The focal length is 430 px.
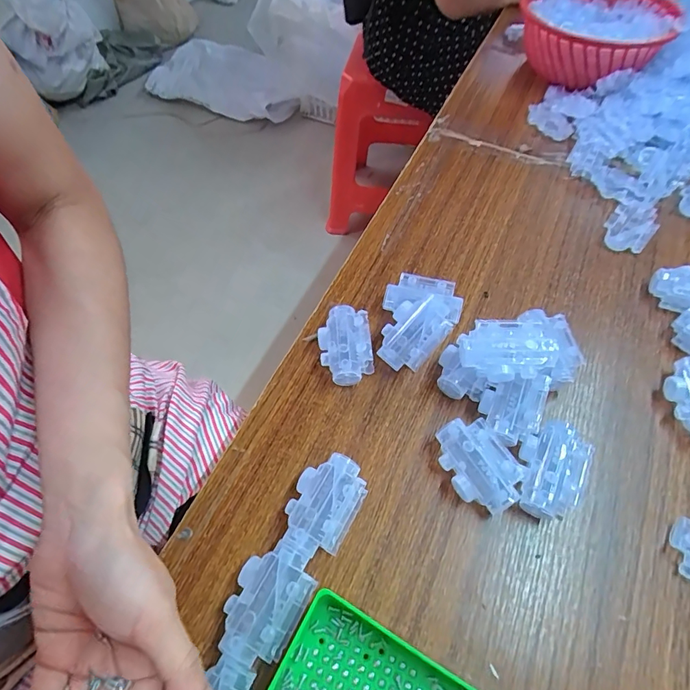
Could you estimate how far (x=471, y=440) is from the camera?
0.319 metres

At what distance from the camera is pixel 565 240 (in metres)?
0.443

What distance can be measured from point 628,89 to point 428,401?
1.528ft

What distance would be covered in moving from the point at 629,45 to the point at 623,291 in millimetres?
353

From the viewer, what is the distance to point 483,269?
0.432 metres

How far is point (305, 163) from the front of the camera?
148.9 cm

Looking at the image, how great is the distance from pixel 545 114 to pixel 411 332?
1.224ft

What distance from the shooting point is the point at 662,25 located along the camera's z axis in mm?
508

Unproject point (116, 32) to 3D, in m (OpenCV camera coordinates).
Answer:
(-0.871, -1.189, 1.648)

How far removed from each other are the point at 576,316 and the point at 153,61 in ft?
6.433

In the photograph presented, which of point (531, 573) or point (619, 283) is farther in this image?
point (619, 283)

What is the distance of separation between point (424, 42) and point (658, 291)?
0.707m

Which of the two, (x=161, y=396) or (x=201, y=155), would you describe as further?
(x=201, y=155)

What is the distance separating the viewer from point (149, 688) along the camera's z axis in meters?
0.234

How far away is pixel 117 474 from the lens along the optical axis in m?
0.251

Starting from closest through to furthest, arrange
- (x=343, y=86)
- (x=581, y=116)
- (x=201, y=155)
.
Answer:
(x=581, y=116), (x=343, y=86), (x=201, y=155)

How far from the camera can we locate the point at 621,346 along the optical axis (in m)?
0.383

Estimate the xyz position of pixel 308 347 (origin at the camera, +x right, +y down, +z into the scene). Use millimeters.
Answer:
(-34, 2, 395)

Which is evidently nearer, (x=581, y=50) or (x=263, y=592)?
(x=263, y=592)

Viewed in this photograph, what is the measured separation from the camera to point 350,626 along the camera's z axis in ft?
0.901

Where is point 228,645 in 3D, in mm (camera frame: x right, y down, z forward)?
(-70, 181, 261)

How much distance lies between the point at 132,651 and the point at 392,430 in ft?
0.715

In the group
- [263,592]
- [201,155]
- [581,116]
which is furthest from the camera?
[201,155]
